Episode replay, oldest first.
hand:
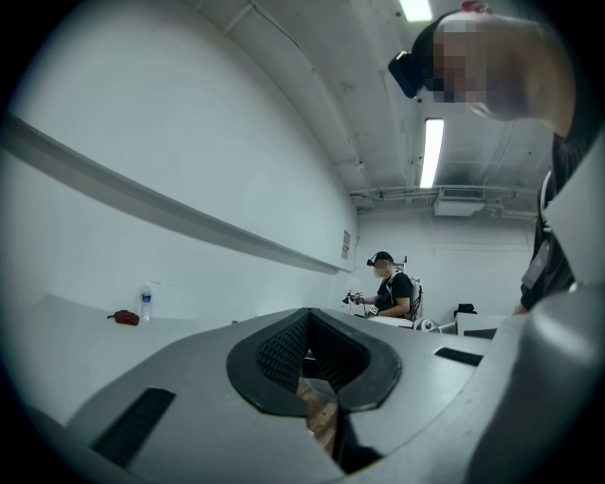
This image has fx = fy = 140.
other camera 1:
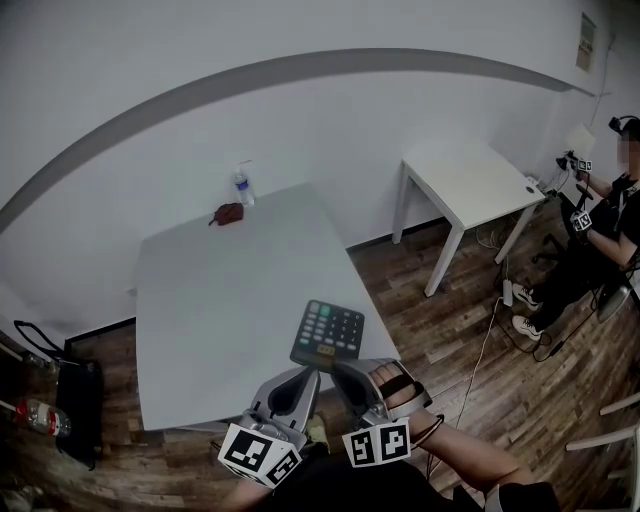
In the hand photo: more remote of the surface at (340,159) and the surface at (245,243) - The surface at (340,159).
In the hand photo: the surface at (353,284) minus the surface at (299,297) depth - 1.2 m.
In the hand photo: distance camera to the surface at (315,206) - 1.5 m.
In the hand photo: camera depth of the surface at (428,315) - 1.9 m.
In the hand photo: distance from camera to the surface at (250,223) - 0.9 m.
